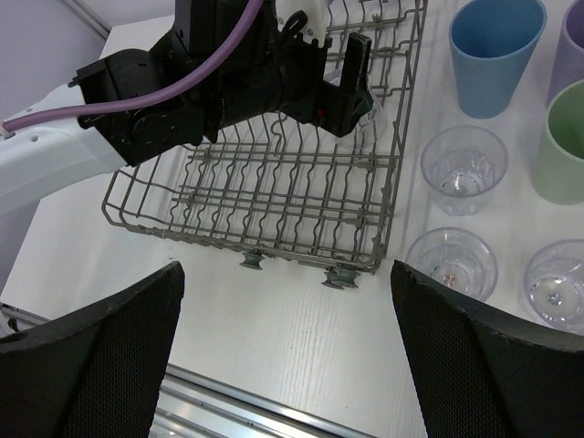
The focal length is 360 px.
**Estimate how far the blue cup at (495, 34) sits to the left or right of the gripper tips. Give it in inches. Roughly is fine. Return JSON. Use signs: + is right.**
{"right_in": 9}

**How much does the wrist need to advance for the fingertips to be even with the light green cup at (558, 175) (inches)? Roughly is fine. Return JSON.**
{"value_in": 7}

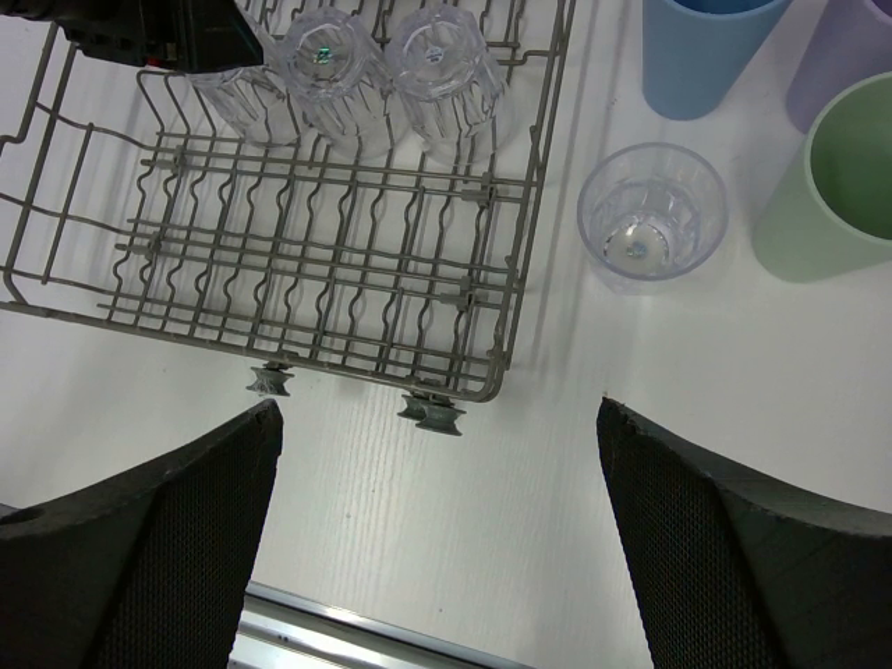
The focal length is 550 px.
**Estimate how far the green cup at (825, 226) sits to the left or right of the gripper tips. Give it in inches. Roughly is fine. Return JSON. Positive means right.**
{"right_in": 7}

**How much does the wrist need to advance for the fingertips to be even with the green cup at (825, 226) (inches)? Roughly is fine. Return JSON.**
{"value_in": 5}

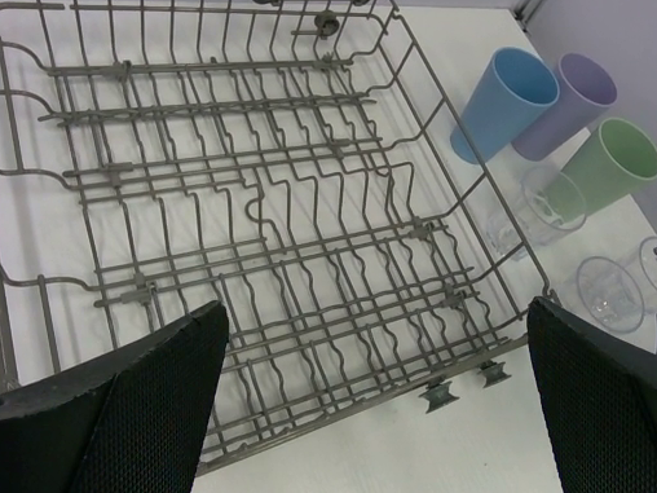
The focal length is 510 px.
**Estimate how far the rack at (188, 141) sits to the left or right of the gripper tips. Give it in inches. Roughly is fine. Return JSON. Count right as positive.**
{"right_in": -8}

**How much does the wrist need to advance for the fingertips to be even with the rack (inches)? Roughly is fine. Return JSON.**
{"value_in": 13}

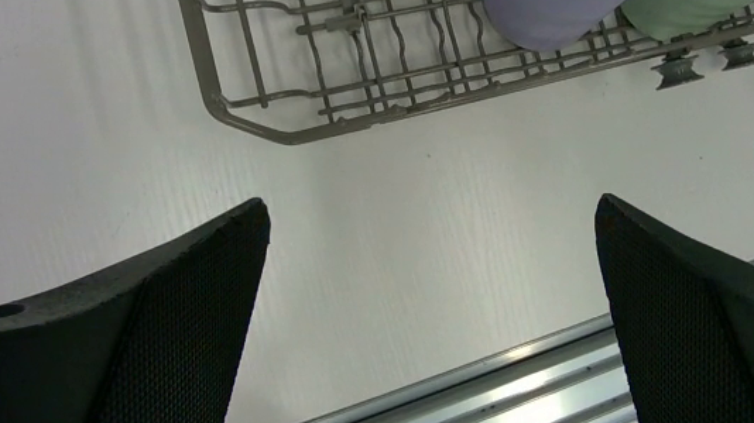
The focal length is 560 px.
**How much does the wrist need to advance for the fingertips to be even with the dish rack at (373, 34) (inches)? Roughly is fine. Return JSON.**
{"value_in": 9}

